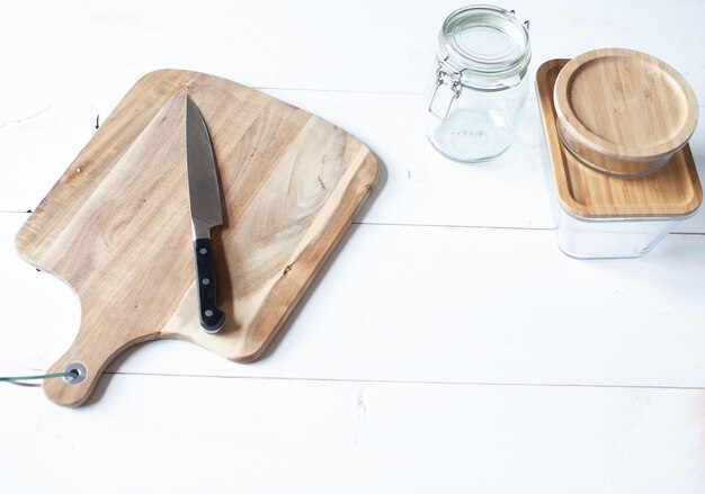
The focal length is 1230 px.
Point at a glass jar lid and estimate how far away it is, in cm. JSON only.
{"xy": [485, 44], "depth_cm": 124.0}
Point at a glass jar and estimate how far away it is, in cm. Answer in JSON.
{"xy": [478, 83], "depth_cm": 123.7}
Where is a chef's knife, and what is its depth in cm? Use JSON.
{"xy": [204, 212], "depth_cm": 122.8}
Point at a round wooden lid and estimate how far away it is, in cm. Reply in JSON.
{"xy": [625, 104], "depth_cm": 118.0}
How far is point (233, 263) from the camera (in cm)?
121.7
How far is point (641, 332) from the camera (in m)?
1.22
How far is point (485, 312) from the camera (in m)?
1.23
